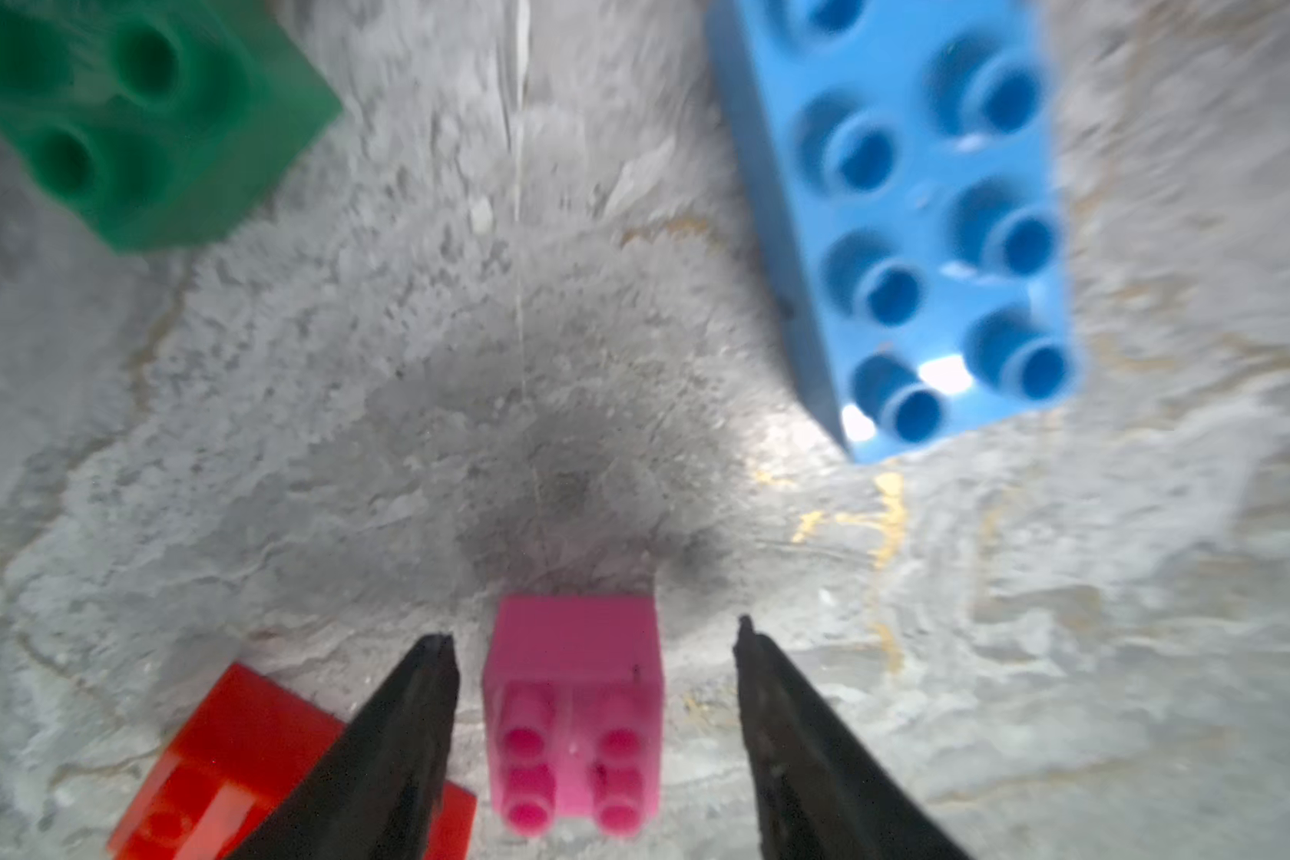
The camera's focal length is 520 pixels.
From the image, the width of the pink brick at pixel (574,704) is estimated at 3.0 centimetres.
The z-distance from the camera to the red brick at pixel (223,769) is 9.7 centimetres.
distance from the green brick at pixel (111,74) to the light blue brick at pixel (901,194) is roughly 9.3 centimetres
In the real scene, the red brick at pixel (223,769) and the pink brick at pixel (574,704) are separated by 6.9 centimetres, point to point.
